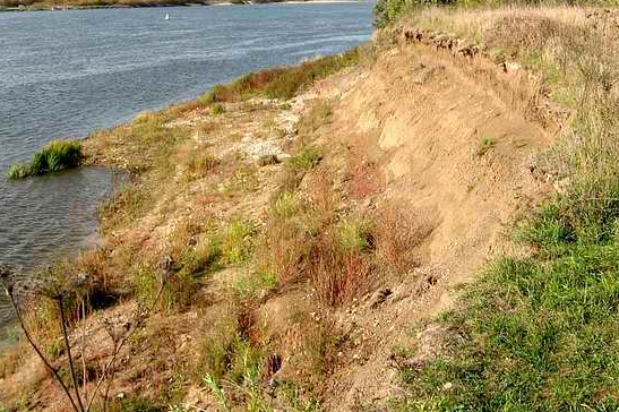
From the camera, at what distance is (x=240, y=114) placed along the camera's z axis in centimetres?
2515

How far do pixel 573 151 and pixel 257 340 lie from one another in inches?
194

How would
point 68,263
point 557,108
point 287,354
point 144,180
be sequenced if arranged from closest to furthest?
point 287,354, point 557,108, point 68,263, point 144,180

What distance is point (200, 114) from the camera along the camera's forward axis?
2583cm

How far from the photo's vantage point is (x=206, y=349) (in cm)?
822

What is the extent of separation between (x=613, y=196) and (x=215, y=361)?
5.37 meters

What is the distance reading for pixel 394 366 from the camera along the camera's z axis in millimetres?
5773

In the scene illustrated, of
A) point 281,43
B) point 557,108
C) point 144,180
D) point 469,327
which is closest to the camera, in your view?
point 469,327

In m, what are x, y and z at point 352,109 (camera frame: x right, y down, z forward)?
(1.33, -2.98, 18.07)

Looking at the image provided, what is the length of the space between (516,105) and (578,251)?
4829 millimetres

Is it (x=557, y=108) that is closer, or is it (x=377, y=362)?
(x=377, y=362)

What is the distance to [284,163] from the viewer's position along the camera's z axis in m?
16.8

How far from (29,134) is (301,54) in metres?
25.3

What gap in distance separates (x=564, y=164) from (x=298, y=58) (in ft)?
127

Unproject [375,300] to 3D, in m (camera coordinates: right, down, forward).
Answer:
(0.89, 1.27, 7.99)

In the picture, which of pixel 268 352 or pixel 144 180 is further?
pixel 144 180

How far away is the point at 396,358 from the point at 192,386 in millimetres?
3195

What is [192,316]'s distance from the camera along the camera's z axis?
9.68m

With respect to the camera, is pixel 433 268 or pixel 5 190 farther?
pixel 5 190

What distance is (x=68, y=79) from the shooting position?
3659 centimetres

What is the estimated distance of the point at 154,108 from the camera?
99.1 ft

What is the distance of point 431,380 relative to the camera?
516cm

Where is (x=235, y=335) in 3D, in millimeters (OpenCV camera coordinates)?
(-1009, 1782, 8283)
